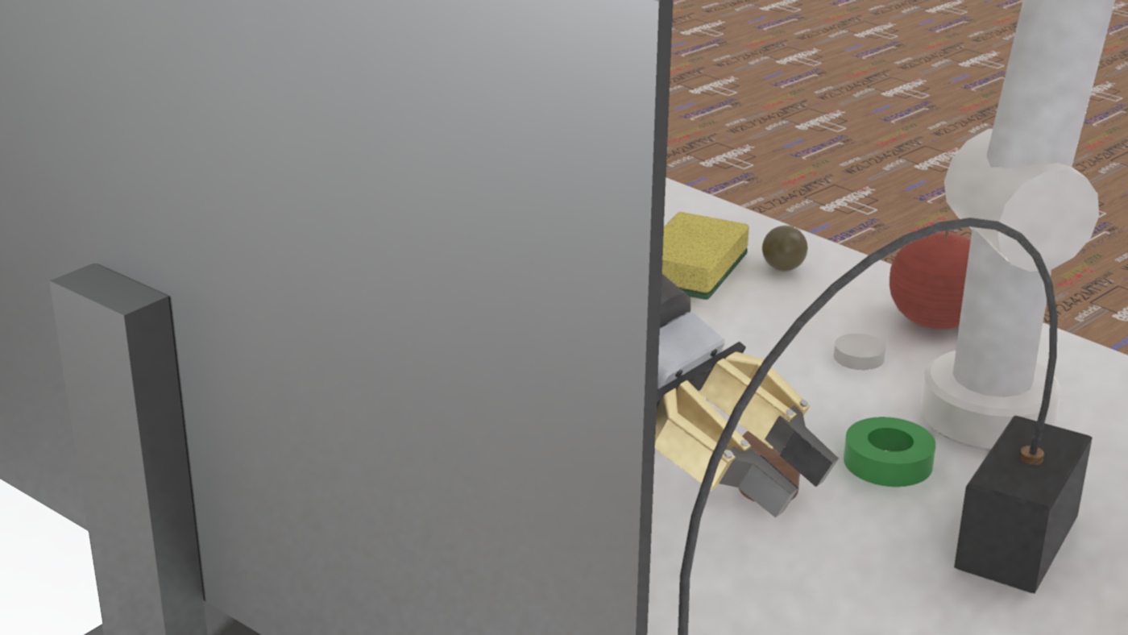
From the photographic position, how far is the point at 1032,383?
1174mm

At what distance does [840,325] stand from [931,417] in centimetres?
16.8

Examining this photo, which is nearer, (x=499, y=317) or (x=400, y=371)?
(x=499, y=317)

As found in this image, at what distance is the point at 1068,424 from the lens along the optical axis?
3.913 feet

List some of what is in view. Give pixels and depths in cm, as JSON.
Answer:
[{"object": "cap", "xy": [859, 351], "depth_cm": 126.5}]

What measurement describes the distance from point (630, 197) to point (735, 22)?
3681 mm

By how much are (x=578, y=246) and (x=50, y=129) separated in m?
0.316

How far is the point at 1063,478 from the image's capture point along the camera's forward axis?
1009mm

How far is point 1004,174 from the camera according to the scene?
108.4 centimetres

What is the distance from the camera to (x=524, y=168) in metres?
0.574

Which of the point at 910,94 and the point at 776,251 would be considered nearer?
the point at 776,251

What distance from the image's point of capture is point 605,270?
0.567 metres

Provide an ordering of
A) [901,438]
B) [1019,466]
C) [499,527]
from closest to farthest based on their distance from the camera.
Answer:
[499,527] → [1019,466] → [901,438]

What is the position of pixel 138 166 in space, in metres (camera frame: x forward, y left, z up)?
(0.725, 0.190, 0.067)

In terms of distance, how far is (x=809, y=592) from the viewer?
101.0 centimetres

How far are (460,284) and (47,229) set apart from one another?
27.8cm

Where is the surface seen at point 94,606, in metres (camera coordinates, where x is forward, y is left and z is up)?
(0.992, 0.286, -0.176)

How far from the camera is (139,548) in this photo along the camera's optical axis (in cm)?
79.5
